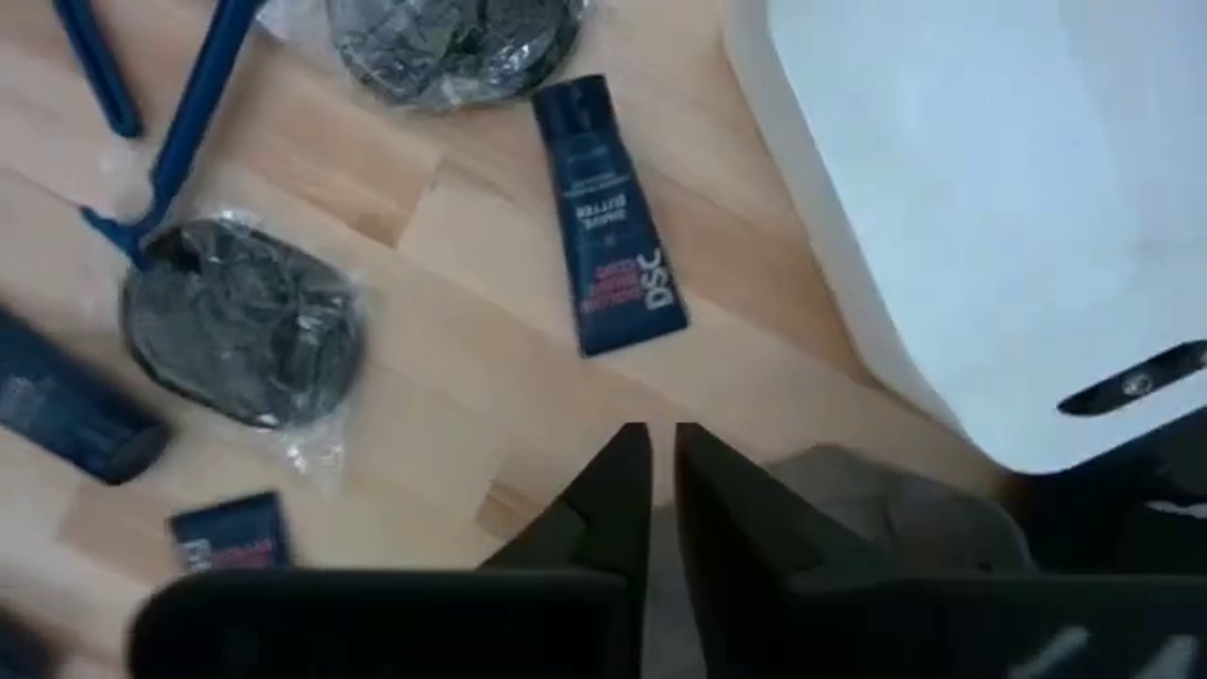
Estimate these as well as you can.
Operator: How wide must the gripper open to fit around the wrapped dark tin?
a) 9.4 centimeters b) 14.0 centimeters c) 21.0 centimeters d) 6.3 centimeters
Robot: a)
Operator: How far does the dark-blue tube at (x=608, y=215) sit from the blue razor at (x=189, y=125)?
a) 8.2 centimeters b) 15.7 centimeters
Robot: b)
